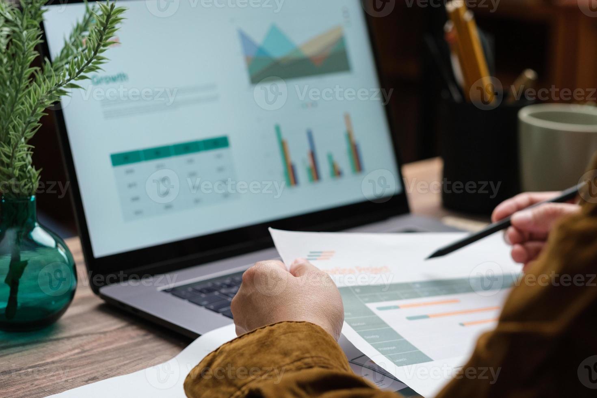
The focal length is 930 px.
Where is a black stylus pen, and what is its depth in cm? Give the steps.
Location: (501, 224)
Edge pixels: (426, 259), (584, 184)
Size in pixels = sqrt((584 - 426)^2 + (259 - 184)^2) = 175 px
Actual size ≈ 13.8 cm
Depth = focal length * actual size / size in pixels = 930 * 13.8 / 175 = 73.3 cm
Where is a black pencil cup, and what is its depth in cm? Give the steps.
Location: (479, 156)
Edge pixels: (475, 212), (482, 110)
Size in pixels = sqrt((482 - 475)^2 + (212 - 110)^2) = 102 px
Actual size ≈ 9.9 cm
Depth = focal length * actual size / size in pixels = 930 * 9.9 / 102 = 90.3 cm
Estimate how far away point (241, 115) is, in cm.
76.9
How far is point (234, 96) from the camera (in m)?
0.767
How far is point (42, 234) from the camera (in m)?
0.629
